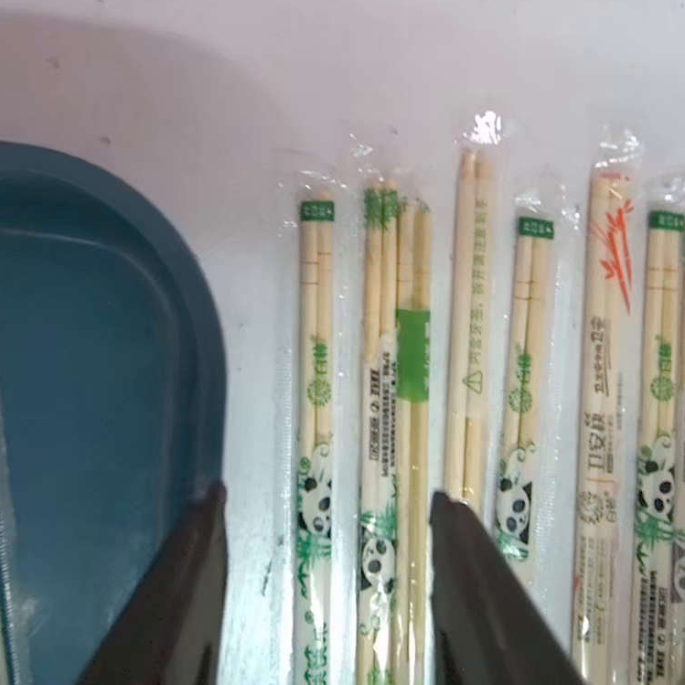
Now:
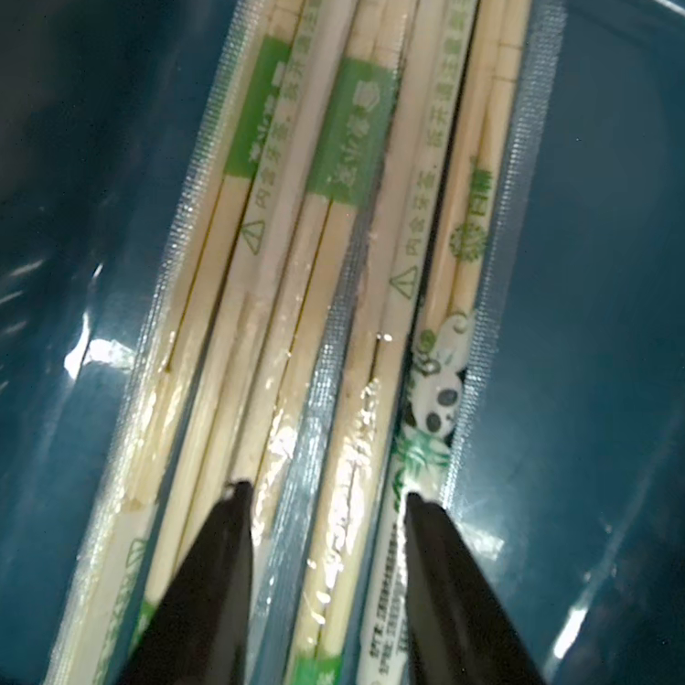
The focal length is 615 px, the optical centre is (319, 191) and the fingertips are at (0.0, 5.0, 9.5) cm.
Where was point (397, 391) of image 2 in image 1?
out of view
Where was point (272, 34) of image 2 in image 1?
out of view
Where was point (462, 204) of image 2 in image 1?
out of view
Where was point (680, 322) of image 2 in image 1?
[138, 426]
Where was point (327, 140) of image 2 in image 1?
out of view
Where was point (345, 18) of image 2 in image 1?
out of view
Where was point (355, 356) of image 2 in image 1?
out of view
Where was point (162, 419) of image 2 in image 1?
out of view
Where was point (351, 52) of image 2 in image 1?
out of view
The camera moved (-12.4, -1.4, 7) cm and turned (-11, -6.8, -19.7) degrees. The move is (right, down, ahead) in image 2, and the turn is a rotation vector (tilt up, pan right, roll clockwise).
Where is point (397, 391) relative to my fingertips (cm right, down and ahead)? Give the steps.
In image 1: out of view, so can't triangulate
Estimated depth ≈ 12.5 cm
Right of the camera ≈ 1.6 cm
Down from the camera ≈ 3.8 cm
From the fingertips = (right, down, depth) - fingertips = (1.6, 3.8, 12.5) - (0.0, 5.0, 9.5) = (1.6, -1.2, 3.0) cm
Would the fingertips close on that exact spot? no
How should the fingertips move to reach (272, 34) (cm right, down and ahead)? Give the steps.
In image 1: out of view, so can't triangulate
Estimated depth ≈ 11.9 cm
Right of the camera = (x - centre x) * depth / focal length = (272 - 319) * 11.9 / 615 = -0.9 cm
Down from the camera = (y - centre y) * depth / focal length = (34 - 191) * 11.9 / 615 = -3.0 cm
From the fingertips = (right, down, depth) - fingertips = (-0.9, -3.0, 11.9) - (0.0, 5.0, 9.5) = (-0.9, -8.0, 2.4) cm
Would the fingertips close on that exact spot? no
